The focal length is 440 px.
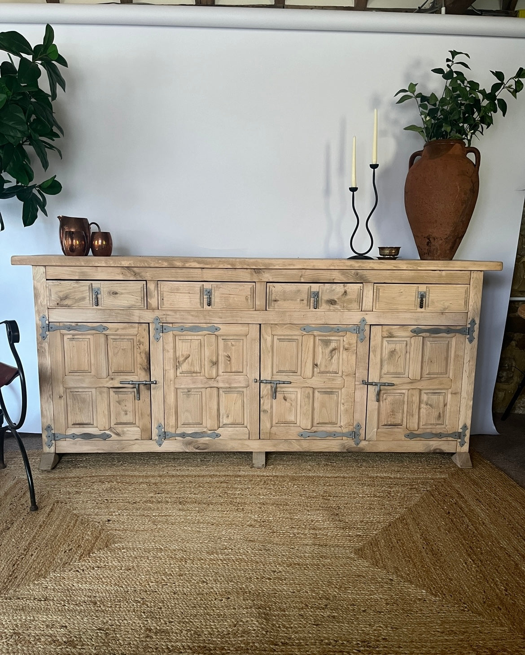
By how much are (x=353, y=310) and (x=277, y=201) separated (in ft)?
2.54

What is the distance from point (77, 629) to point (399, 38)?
8.77 feet

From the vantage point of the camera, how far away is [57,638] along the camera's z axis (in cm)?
105

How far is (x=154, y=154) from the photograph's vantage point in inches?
86.6

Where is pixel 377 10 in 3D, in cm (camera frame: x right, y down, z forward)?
(66, -183, 252)

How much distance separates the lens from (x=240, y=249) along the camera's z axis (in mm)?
2279

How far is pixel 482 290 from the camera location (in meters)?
2.29

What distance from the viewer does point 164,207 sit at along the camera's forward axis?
2236 millimetres

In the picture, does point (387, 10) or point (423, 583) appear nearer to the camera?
point (423, 583)

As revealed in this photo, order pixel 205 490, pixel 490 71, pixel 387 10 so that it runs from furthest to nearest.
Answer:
pixel 387 10 → pixel 490 71 → pixel 205 490

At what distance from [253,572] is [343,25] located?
2.35m

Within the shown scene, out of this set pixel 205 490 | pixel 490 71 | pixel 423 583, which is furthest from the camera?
pixel 490 71

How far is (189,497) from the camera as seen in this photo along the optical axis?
168cm

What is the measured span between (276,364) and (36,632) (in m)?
1.16

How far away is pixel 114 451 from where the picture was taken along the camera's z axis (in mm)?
1869

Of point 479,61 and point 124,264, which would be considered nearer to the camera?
point 124,264

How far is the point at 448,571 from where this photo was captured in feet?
4.24

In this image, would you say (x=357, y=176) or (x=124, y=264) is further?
(x=357, y=176)

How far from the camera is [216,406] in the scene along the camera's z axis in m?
1.87

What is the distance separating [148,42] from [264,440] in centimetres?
197

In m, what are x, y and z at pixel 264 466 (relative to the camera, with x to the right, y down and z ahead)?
(0.01, 0.62, 1.93)

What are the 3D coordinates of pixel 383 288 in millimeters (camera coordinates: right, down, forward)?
(506, -164, 1823)

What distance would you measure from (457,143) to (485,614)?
5.69 ft
